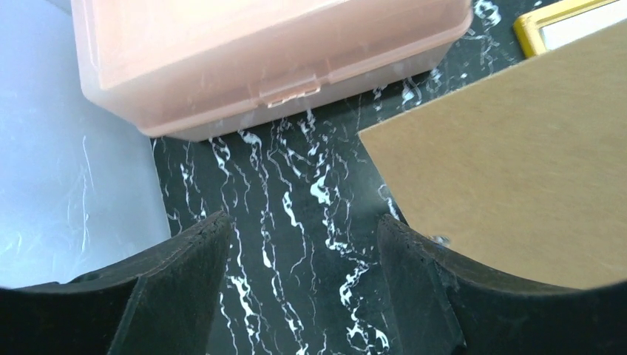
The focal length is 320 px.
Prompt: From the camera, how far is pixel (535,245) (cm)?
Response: About 14.9 centimeters

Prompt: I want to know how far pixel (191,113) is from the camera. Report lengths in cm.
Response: About 39.3 centimeters

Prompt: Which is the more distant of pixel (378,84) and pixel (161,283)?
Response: Pixel (378,84)

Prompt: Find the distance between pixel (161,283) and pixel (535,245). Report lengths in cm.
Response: About 16.0 centimeters

